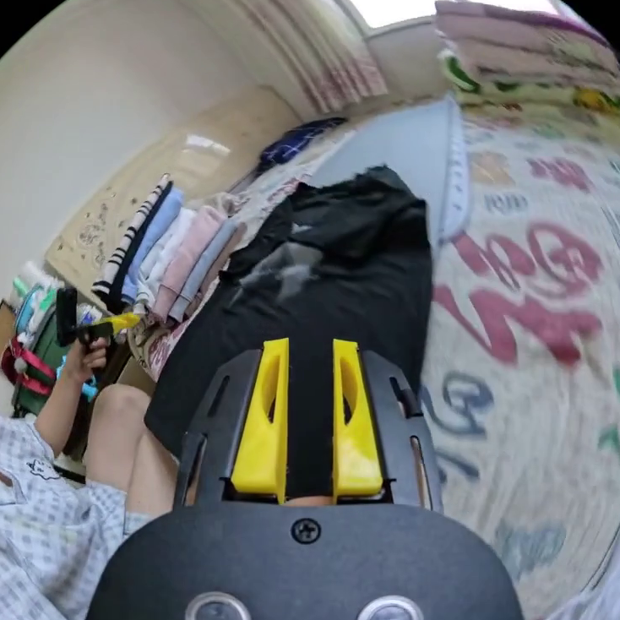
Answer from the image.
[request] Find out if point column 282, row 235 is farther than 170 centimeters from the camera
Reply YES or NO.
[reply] NO
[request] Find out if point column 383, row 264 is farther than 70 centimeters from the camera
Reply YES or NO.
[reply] NO
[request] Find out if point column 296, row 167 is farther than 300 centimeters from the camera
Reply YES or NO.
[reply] NO
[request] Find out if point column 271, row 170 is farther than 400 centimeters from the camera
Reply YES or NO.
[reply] NO
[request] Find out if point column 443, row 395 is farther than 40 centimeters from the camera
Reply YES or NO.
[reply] NO
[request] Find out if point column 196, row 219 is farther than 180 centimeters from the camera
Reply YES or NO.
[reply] NO
